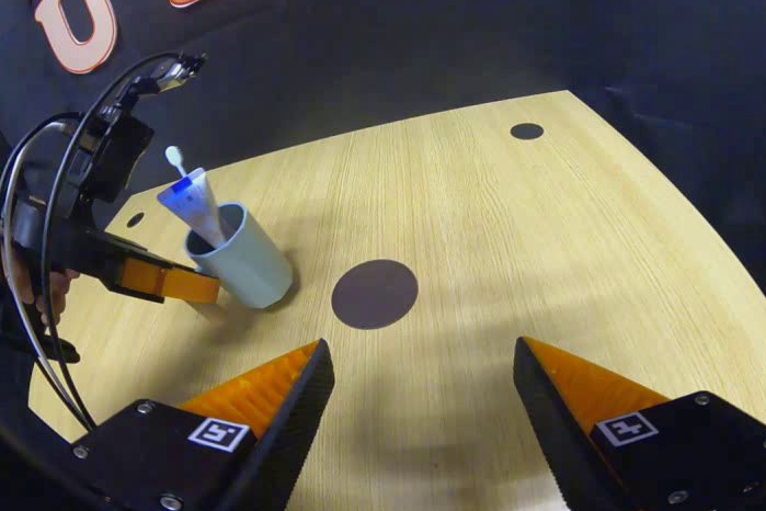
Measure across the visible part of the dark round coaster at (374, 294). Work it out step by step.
Real size: about 9.2 cm
Edges: (334, 314), (415, 274)
Size in pixels = sqrt((415 - 334)^2 + (314 - 274)^2) = 90 px
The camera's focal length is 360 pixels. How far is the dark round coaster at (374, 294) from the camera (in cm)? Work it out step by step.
Distance = focal length * real size / size in pixels = 360 * 9.2 / 90 = 36.8 cm
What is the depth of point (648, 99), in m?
0.531
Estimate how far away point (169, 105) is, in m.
0.584
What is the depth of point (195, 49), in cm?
50.2
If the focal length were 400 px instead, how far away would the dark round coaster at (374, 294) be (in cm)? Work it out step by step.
Distance = focal length * real size / size in pixels = 400 * 9.2 / 90 = 40.9 cm
